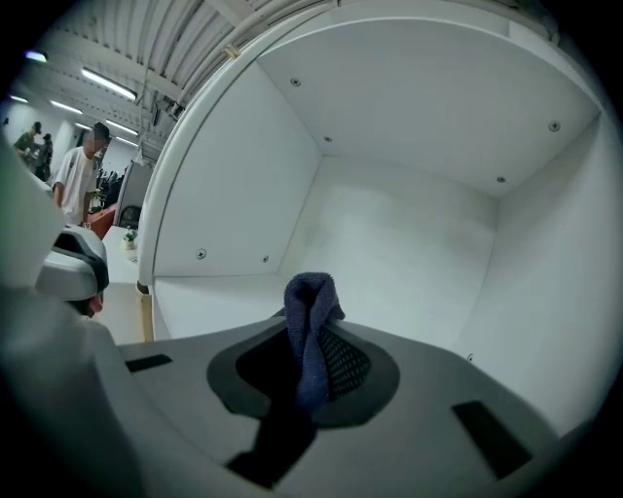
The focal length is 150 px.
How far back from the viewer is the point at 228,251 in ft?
0.682

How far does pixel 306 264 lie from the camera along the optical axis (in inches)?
12.31

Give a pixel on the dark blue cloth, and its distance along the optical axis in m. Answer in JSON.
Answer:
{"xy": [312, 320], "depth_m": 0.090}

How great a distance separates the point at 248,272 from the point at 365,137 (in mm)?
321

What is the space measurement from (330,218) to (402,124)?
0.677 feet

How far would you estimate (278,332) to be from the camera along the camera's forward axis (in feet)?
0.261

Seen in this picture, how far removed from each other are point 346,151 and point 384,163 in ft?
0.269

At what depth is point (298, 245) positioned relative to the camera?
0.326 meters

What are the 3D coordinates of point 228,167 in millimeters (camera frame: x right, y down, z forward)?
(-106, -102, 160)

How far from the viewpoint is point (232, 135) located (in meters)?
0.145

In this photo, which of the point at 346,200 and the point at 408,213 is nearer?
the point at 408,213

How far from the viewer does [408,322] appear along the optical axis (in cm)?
21.1

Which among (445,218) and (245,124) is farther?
(445,218)

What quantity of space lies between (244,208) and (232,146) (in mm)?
89

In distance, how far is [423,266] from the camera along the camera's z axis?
211 millimetres

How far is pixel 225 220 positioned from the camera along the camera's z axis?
0.186 metres

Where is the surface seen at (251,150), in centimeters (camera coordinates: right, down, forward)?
(-8.4, -13.6, 17.6)
